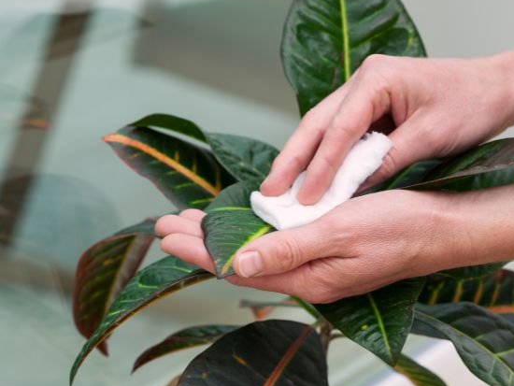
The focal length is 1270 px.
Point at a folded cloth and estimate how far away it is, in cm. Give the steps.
Location: (336, 192)
Edges: (265, 221), (391, 145)
Apparent size = sqrt((391 - 265)^2 + (221 - 145)^2) = 147 px
Real size ≈ 7.6 cm
Depth = focal length * real size / apparent size = 1270 * 7.6 / 147 = 65.7 cm
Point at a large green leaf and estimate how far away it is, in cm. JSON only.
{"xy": [508, 300], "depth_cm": 75.0}
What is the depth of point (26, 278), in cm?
84.4
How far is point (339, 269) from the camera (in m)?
0.615
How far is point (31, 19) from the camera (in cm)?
81.0
